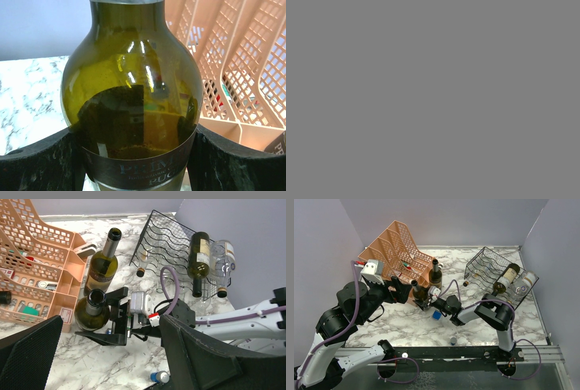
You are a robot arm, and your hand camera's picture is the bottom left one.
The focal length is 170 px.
Q1. sideways move needed to align with the bottle at (91,316)?
a. 0.044 m left
b. 0.044 m right
A1. a.

Q2. What's the z-distance of the bottle at (91,316) from the camera?
a. 0.482 m
b. 0.326 m
c. 0.149 m
d. 0.221 m
A2. b.

